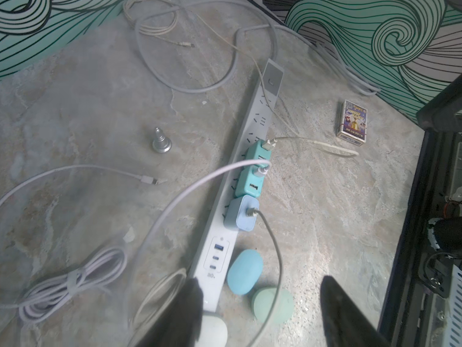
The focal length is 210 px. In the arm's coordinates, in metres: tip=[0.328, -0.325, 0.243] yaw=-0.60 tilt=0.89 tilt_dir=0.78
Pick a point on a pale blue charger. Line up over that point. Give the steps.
Pale blue charger: pixel (240, 212)
Going straight down, the gripper lands at: (226, 268)
Gap right in the image ≈ 0.013 m
Gap up in the image ≈ 0.063 m
Image right, in the arm's axes = (cos(yaw), sin(yaw)) = (cos(-0.60), sin(-0.60)) = (0.825, -0.565)
Image up, in the arm's axes = (-sin(yaw), cos(yaw)) = (0.565, 0.825)
Move = gap right * image right + gap up * image up = 0.013 * (0.825, -0.565) + 0.063 * (0.565, 0.825) = (0.046, 0.045) m
Target = tip + move = (0.328, -0.325) + (0.046, 0.045) = (0.374, -0.280) m
Length of the move = sqrt(0.046^2 + 0.045^2) = 0.064 m
Lined up already (within 0.02 m)? 0.064 >= 0.02, so no
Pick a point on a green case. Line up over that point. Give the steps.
Green case: pixel (272, 304)
Going straight down, the gripper lands at: (226, 268)
Gap right in the image ≈ 0.066 m
Gap up in the image ≈ -0.042 m
Image right, in the arm's axes = (cos(yaw), sin(yaw)) = (cos(-0.60), sin(-0.60)) = (0.825, -0.565)
Image up, in the arm's axes = (-sin(yaw), cos(yaw)) = (0.565, 0.825)
Move = gap right * image right + gap up * image up = 0.066 * (0.825, -0.565) + (-0.042) * (0.565, 0.825) = (0.031, -0.072) m
Target = tip + move = (0.328, -0.325) + (0.031, -0.072) = (0.359, -0.397) m
Length of the move = sqrt(0.031^2 + (-0.072)^2) = 0.078 m
Lined up already (within 0.02 m)? 0.078 >= 0.02, so no
